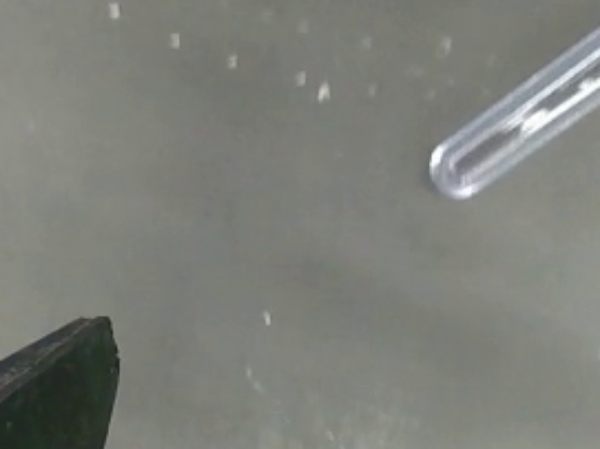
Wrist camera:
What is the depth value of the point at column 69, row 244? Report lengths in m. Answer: 0.214m
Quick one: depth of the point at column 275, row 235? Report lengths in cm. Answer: 20.4cm
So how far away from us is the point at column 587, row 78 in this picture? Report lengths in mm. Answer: 184mm
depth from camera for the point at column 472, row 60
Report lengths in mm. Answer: 189mm
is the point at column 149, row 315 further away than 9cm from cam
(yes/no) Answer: yes
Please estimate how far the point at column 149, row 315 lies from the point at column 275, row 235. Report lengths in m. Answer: 0.038m
